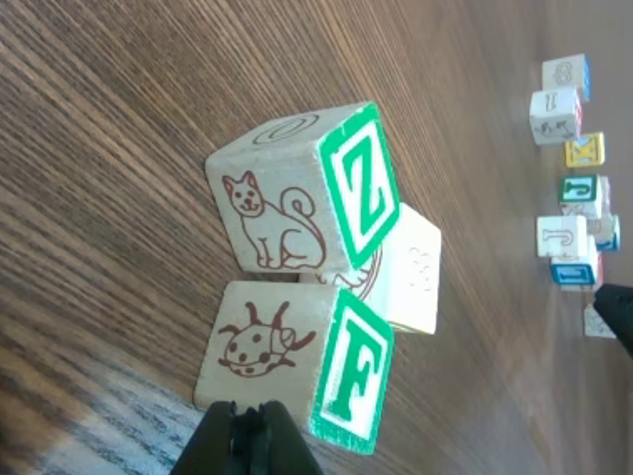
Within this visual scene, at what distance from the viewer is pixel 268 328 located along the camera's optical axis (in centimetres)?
11.3

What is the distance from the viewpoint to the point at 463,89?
0.286 metres

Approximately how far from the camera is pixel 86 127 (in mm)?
95

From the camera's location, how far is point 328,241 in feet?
0.373

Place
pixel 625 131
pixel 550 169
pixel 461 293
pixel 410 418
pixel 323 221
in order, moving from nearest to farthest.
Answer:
pixel 323 221 < pixel 410 418 < pixel 461 293 < pixel 550 169 < pixel 625 131

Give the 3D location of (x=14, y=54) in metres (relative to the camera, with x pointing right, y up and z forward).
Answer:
(-0.049, 0.030, 0.083)

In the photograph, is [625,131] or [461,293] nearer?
[461,293]

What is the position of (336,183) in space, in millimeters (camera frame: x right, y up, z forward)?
(4, 11, 110)

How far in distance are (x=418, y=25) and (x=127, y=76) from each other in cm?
16.4

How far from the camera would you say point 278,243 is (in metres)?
0.120

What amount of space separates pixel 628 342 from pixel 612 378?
51.2cm

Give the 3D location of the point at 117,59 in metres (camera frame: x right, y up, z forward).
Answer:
(-0.039, 0.035, 0.101)

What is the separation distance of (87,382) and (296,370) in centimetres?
3.9

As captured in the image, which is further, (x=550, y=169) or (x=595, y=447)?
(x=595, y=447)

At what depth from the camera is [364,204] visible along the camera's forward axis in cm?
12.0

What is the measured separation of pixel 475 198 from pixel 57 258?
0.807ft

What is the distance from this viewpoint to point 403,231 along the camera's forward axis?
0.458 ft

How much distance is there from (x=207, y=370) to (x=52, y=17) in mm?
76

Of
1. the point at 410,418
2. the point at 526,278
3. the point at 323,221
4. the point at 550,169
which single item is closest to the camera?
the point at 323,221

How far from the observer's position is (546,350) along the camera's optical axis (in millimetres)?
450

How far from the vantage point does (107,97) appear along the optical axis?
99 mm

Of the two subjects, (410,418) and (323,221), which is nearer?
(323,221)

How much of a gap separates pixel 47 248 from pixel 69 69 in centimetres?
3.2
